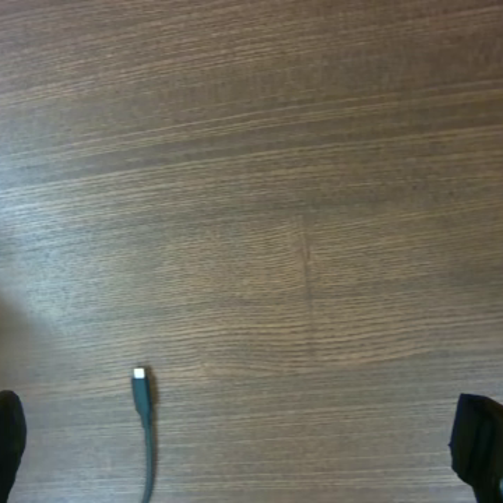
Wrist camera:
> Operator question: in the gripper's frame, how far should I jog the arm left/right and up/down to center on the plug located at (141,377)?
left: 72 millimetres, then down: 135 millimetres
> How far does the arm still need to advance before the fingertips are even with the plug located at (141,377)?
172 millimetres
